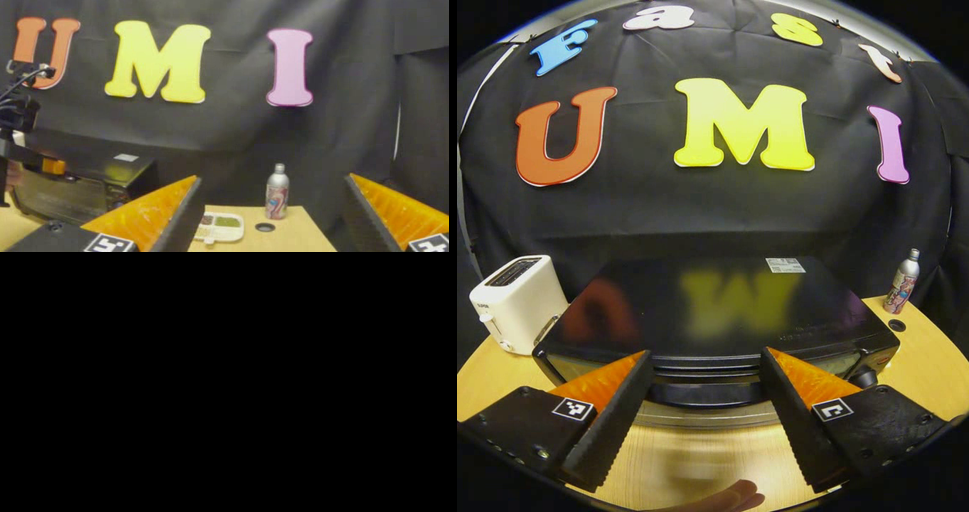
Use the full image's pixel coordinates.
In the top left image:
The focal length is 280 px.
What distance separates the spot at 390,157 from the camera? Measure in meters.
~0.943 m
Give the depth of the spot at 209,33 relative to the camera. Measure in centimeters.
~88.9 cm
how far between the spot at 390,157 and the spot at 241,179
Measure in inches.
~23.3 in
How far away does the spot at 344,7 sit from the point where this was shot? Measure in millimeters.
~865 mm
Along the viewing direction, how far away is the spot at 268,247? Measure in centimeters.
~59.8 cm
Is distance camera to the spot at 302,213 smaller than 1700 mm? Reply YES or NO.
YES
